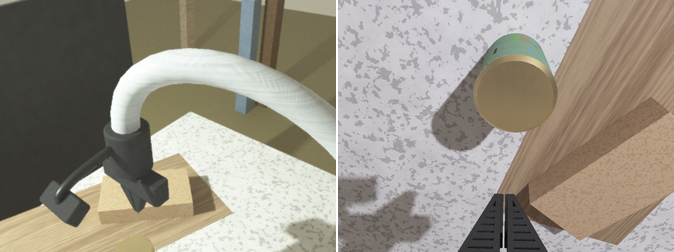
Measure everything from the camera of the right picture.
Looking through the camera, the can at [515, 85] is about 20cm away.
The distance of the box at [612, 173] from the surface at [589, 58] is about 16cm.
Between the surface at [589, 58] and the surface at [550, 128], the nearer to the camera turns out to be the surface at [589, 58].
